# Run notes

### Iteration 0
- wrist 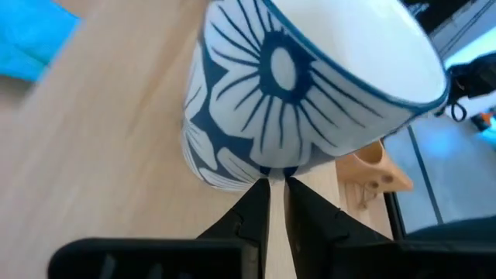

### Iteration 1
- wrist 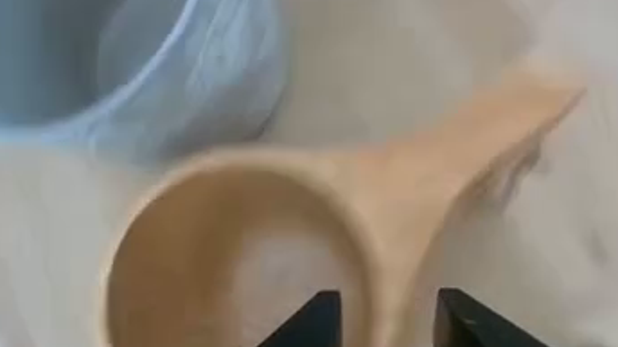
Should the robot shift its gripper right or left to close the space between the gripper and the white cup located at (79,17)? Left.
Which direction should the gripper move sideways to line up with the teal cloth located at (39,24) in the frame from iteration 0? Left.
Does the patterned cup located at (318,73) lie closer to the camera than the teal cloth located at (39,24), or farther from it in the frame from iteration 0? Closer.
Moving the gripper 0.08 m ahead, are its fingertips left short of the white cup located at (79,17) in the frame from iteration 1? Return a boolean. True
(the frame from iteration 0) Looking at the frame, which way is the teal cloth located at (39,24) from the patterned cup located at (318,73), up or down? Up.
